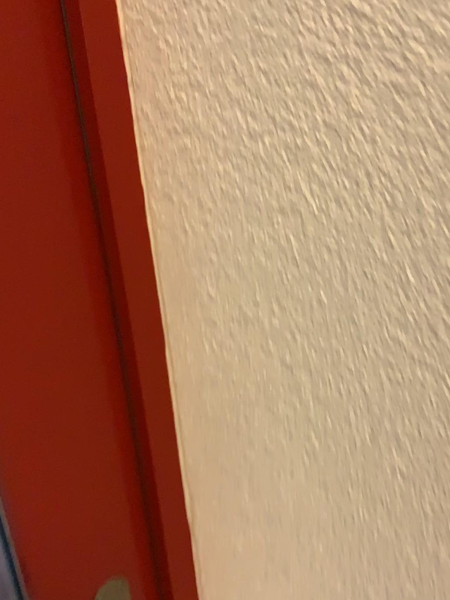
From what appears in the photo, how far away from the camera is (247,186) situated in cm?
43

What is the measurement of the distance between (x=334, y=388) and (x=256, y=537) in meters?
0.19

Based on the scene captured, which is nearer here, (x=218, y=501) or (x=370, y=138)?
(x=370, y=138)

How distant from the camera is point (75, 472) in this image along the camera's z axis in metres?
0.56

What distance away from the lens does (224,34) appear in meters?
0.41

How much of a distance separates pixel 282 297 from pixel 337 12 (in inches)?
6.7

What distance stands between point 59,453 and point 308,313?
0.24 metres

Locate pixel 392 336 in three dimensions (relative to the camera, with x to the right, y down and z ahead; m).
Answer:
(0.09, 0.02, 0.39)

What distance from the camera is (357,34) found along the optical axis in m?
0.35

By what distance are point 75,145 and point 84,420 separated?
210 millimetres

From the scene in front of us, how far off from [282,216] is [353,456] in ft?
0.52

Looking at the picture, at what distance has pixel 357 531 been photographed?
0.46 metres

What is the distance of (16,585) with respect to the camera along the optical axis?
0.53 metres

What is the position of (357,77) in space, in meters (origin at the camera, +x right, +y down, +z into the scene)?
(0.07, -0.11, 0.35)

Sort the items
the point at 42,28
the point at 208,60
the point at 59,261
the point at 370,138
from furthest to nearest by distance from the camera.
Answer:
the point at 59,261 > the point at 42,28 > the point at 208,60 > the point at 370,138

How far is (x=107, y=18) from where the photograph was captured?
461 mm

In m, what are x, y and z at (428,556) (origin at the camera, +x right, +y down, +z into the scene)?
(0.13, 0.16, 0.42)

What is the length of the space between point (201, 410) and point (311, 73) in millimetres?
273

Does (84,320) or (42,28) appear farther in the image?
(84,320)

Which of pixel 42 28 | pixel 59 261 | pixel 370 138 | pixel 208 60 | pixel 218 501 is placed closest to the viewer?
pixel 370 138

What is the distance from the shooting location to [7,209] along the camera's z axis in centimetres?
46

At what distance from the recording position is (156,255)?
528 millimetres
